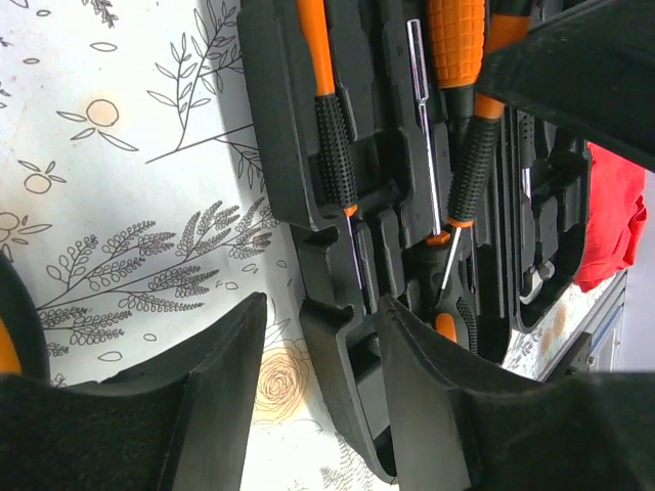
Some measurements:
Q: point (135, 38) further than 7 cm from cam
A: yes
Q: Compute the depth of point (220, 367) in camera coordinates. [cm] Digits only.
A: 8.8
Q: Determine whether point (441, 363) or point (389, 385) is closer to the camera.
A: point (441, 363)
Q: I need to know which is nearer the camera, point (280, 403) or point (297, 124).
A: point (297, 124)
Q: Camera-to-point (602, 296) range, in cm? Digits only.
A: 55.7
